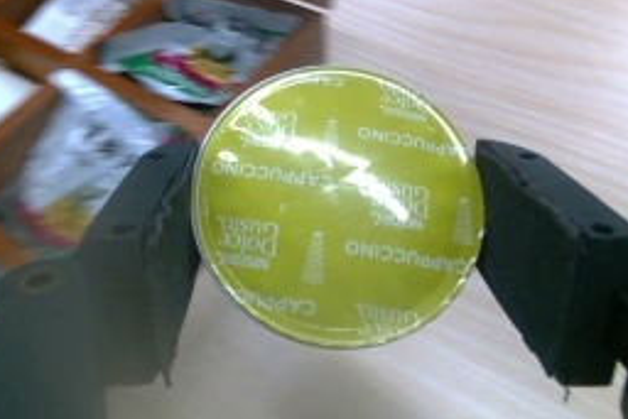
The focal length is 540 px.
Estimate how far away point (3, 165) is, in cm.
17.6
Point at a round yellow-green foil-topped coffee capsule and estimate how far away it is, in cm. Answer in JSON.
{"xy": [337, 202], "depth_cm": 8.7}
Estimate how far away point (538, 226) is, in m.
0.076
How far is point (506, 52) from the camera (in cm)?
25.3
